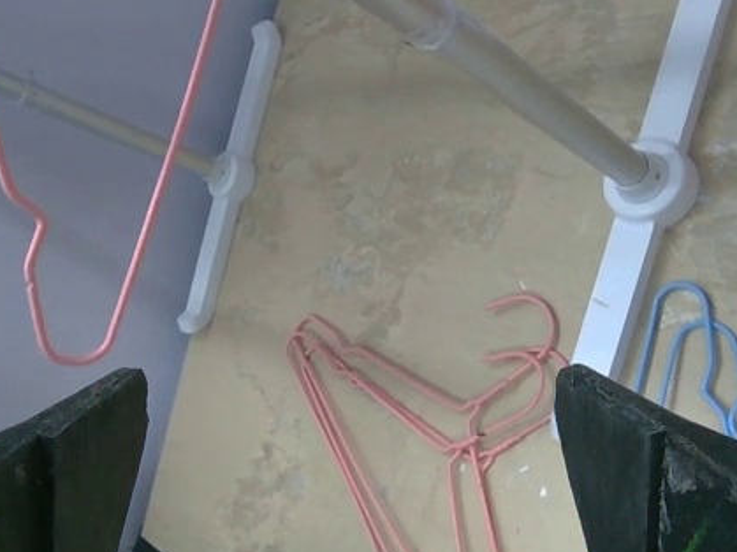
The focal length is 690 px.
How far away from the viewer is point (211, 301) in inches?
31.60

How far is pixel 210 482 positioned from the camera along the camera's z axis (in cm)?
75.0

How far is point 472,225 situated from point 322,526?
30.7 cm

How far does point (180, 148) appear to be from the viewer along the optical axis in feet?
2.60

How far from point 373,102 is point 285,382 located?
0.974 ft

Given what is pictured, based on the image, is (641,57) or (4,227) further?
(4,227)

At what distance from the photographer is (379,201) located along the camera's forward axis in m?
0.67

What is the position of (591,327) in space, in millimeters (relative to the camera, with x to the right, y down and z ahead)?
(155, 36, 483)

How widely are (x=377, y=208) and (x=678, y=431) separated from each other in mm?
577

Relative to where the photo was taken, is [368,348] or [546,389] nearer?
[546,389]

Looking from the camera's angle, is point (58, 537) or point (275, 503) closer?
point (58, 537)

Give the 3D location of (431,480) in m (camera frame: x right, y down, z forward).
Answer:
(0.052, 0.169, 0.564)

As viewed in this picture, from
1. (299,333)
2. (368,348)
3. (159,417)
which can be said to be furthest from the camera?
(159,417)

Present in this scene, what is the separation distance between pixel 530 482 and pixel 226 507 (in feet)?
1.18

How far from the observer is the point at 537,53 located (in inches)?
23.10

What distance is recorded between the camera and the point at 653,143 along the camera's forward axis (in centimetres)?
47.5

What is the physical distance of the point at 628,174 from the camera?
447 mm

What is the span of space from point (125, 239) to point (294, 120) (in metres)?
0.24

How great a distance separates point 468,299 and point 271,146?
33.8cm

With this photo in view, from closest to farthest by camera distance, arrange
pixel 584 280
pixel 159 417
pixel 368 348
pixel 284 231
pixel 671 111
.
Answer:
pixel 671 111 → pixel 584 280 → pixel 368 348 → pixel 284 231 → pixel 159 417

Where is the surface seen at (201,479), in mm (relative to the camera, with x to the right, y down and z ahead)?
(-187, 227, 760)

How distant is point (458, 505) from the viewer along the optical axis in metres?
0.54

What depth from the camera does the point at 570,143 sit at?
1.323ft
